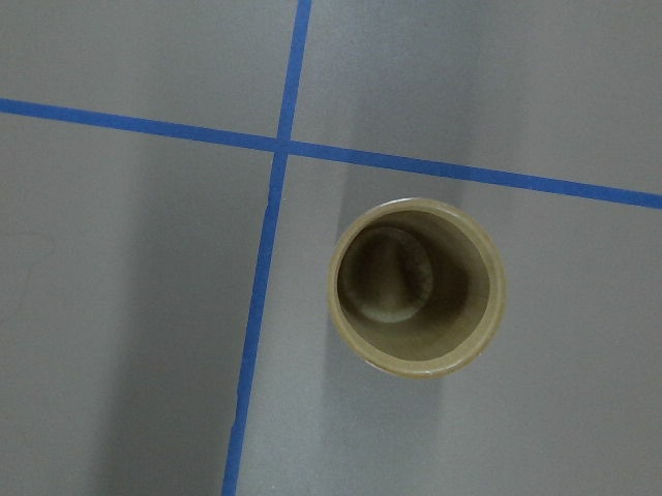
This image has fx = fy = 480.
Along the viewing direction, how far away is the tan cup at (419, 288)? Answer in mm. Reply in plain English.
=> Looking through the camera, the tan cup at (419, 288) is about 328mm away.
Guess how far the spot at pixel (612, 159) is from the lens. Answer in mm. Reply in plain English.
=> The estimated depth of the spot at pixel (612, 159) from the camera is 339mm.
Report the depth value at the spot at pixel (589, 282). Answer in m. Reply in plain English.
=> From the viewpoint of this photo, the spot at pixel (589, 282) is 0.339m away.
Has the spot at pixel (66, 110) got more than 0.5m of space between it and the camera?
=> nope
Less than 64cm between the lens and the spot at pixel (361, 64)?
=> yep
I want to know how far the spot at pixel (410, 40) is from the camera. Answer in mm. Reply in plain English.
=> In this image, the depth of the spot at pixel (410, 40) is roughly 341mm.
